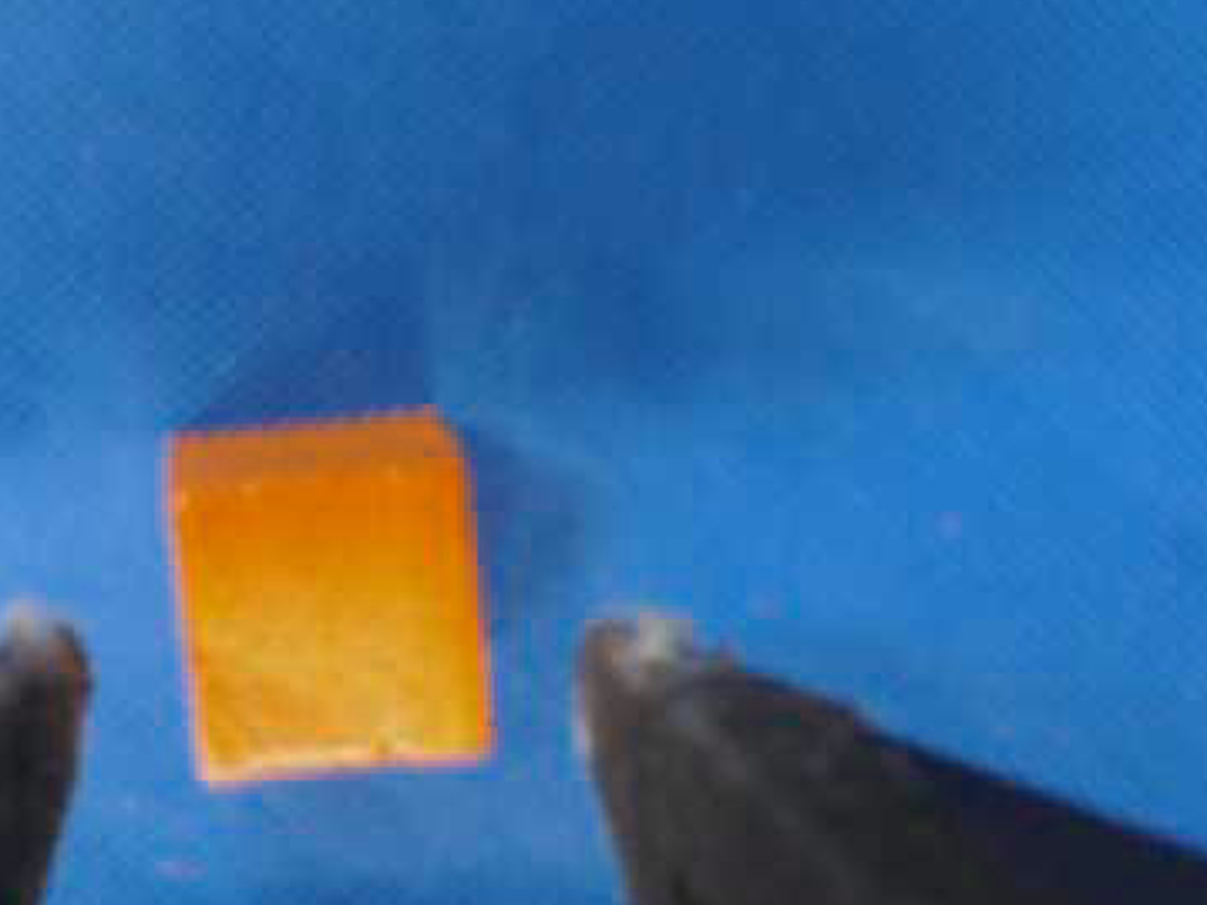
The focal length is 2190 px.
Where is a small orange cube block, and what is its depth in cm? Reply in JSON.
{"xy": [327, 583], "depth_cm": 18.0}
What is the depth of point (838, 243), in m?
0.200
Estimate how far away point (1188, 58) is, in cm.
19.8
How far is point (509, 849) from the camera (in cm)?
21.1
